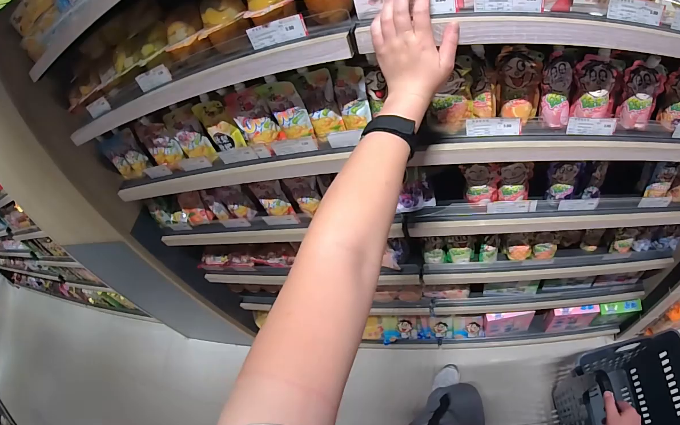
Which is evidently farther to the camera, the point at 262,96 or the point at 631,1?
the point at 262,96

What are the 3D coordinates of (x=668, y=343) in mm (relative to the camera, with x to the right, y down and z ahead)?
(1019, 438, 691)

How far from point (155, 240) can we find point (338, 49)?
86.1 centimetres

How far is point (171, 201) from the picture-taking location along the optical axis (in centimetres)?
95.0

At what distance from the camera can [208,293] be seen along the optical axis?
1246 millimetres

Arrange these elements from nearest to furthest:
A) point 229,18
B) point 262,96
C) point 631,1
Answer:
point 631,1 < point 229,18 < point 262,96

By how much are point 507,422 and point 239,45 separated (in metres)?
1.477

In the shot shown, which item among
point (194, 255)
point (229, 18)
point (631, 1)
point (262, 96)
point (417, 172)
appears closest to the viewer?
point (631, 1)

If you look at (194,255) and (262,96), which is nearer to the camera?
(262,96)

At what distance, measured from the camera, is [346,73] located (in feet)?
1.782

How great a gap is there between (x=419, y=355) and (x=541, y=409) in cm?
56.3

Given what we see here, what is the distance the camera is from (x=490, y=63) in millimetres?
487

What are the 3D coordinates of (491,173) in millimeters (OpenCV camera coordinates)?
(294, -78, 641)

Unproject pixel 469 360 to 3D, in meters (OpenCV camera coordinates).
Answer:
(0.505, 0.614, 1.283)

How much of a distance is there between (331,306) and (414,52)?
31.4cm

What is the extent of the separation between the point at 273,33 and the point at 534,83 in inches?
16.70

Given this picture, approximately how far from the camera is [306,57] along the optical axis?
471 millimetres

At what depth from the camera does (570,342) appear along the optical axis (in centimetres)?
118.5

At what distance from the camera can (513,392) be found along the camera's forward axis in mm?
1192

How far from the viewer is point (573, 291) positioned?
3.062 ft

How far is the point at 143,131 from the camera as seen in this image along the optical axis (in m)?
0.721

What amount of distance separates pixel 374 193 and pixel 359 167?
0.035m

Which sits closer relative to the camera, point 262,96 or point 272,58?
point 272,58
